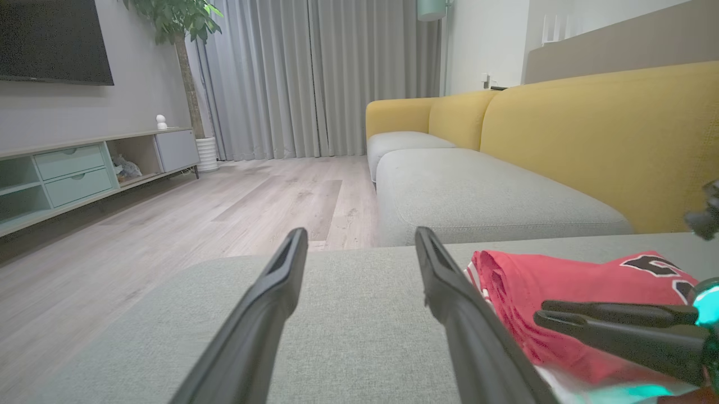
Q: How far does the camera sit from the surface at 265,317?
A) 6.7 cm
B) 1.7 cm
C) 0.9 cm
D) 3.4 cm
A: A
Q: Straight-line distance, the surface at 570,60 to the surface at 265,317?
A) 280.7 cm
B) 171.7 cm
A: B
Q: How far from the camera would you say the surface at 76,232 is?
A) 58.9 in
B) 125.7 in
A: A
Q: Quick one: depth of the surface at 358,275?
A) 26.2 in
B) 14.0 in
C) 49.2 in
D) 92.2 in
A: B
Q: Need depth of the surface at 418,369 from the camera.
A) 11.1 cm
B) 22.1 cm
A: B
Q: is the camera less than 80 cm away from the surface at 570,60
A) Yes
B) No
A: B
